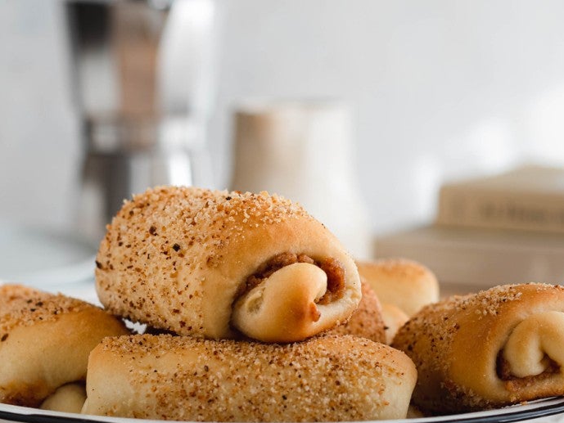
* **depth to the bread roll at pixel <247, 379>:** 489 mm
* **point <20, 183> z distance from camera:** 983 mm
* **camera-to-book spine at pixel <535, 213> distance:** 927 mm
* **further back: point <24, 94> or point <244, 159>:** point <24, 94>
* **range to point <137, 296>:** 521 mm
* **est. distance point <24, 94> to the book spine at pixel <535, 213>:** 333 mm
